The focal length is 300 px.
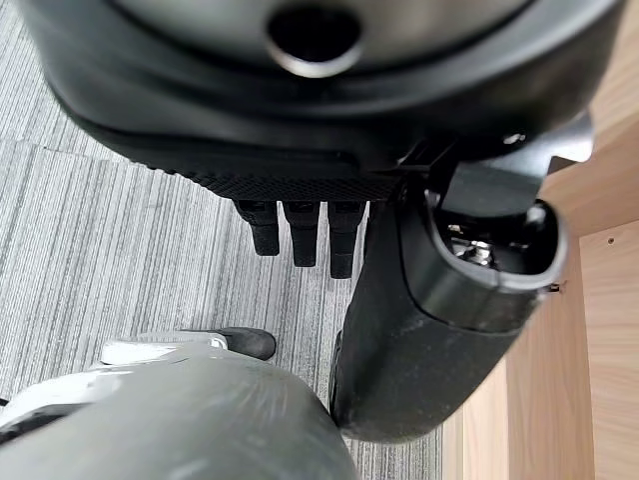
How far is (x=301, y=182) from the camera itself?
0.077 meters

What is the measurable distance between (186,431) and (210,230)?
50.9cm

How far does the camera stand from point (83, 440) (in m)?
0.098

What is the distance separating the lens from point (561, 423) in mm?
516

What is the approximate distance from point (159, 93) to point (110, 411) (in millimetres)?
123

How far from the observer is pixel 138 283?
52.7 cm

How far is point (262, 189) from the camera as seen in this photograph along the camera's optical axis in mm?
84

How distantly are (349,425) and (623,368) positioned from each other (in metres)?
0.583

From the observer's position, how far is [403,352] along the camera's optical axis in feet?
0.226

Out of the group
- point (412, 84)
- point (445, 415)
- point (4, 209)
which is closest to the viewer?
point (412, 84)

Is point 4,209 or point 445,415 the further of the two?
point 4,209

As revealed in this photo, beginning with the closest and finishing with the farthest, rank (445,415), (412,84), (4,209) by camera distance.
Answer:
(412,84) < (445,415) < (4,209)

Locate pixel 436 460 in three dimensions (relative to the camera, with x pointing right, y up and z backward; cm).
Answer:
(19.6, -39.8, -57.8)

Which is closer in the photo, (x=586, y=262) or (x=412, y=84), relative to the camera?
(x=412, y=84)

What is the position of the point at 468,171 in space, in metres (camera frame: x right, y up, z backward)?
(0.024, 0.014, -0.054)

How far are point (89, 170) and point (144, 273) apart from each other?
208mm

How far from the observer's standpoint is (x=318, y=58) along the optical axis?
1.81 inches

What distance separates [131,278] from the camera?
526 mm

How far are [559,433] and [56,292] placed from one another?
0.878 meters

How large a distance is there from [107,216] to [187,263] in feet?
0.518

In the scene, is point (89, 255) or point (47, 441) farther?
point (89, 255)

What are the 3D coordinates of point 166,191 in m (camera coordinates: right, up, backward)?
(-0.313, 0.113, -0.563)

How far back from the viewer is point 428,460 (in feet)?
1.889
